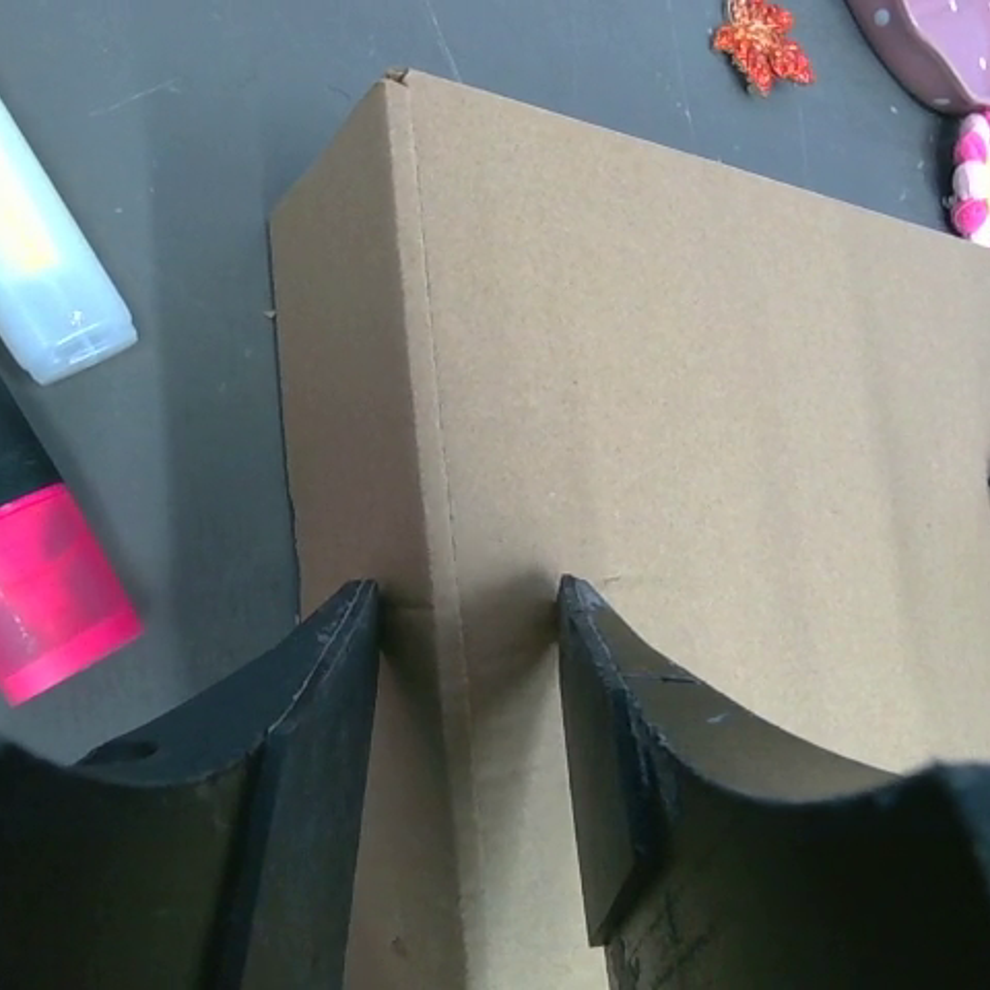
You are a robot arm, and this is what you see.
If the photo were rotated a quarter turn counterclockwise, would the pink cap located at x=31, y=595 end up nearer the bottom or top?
Bottom

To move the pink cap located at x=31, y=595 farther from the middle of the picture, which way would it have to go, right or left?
Left

